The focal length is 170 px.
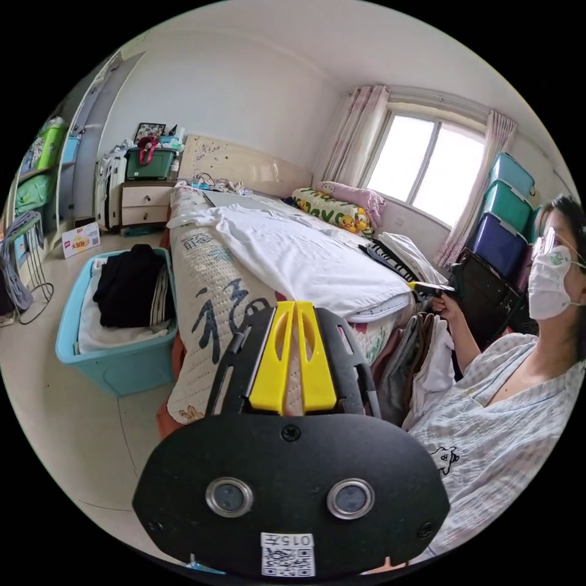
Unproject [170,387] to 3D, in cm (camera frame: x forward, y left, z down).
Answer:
(53.1, 50.6, 36.3)

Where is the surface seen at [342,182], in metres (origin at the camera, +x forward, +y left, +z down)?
(2.312, -0.774, -1.845)

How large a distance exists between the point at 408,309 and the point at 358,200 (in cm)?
171.6

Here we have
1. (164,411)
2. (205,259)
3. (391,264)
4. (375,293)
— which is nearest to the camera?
(164,411)

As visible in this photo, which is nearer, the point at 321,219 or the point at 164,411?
the point at 164,411

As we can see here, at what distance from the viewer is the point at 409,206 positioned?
5.889ft

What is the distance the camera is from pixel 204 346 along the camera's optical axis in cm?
19.6

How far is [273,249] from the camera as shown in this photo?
41.1 cm

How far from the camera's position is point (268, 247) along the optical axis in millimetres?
412

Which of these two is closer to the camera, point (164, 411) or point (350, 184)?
point (164, 411)

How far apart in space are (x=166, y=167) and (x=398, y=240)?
7.981 feet

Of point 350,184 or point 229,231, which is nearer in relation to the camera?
point 229,231

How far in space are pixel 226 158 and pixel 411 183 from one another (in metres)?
2.660

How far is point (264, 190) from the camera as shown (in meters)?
2.434

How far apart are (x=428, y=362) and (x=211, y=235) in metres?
0.760

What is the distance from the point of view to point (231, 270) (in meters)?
0.288

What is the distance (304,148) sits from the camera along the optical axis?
231.7cm

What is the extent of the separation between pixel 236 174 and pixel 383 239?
7.541 feet

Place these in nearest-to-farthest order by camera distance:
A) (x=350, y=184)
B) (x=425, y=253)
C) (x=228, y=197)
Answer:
(x=228, y=197) → (x=425, y=253) → (x=350, y=184)

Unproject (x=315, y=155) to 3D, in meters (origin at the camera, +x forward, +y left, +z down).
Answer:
(2.499, -0.386, -2.624)

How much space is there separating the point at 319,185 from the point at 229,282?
2.578 metres

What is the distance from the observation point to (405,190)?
1.891 m

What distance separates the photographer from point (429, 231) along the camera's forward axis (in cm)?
164.7
